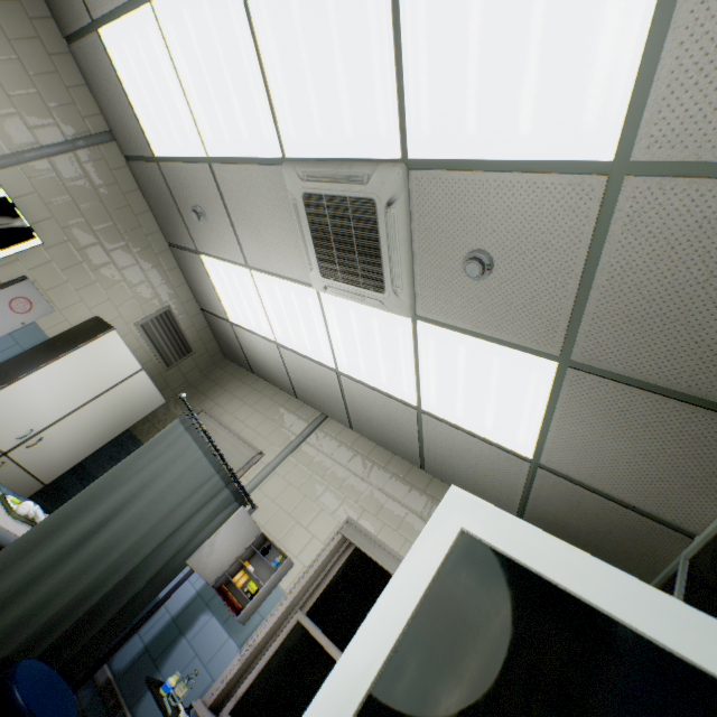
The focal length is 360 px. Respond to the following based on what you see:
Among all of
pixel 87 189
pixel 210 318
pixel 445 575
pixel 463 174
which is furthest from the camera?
pixel 210 318

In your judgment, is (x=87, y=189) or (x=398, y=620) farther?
(x=87, y=189)

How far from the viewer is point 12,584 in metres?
2.04

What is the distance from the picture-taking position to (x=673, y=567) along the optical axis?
2.32 meters

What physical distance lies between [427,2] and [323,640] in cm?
410

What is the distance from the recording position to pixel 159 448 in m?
2.45

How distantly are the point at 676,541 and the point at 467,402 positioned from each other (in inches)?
59.2

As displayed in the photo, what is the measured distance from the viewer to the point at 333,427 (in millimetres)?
4512

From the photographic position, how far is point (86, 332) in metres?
4.05

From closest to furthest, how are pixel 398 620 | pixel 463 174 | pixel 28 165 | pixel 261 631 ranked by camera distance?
pixel 398 620
pixel 463 174
pixel 261 631
pixel 28 165

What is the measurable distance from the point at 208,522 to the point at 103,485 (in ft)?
3.50

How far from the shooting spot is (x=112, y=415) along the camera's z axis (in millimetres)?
4301

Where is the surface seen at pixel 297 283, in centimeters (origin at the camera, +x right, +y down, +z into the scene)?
(-57, -69, 333)

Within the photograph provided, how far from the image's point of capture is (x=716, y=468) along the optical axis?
1833 millimetres

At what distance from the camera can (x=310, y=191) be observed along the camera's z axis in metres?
2.42

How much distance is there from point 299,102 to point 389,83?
0.67m

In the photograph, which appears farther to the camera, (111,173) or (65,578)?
(111,173)

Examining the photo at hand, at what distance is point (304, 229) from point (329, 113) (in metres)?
0.80

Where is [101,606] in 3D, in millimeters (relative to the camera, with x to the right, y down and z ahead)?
(-1820, 1756, 2537)

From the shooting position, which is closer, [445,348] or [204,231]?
[445,348]

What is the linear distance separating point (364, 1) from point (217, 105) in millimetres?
1464

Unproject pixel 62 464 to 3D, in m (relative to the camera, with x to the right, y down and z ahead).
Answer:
(-3.35, 1.20, 4.05)

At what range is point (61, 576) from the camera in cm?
221
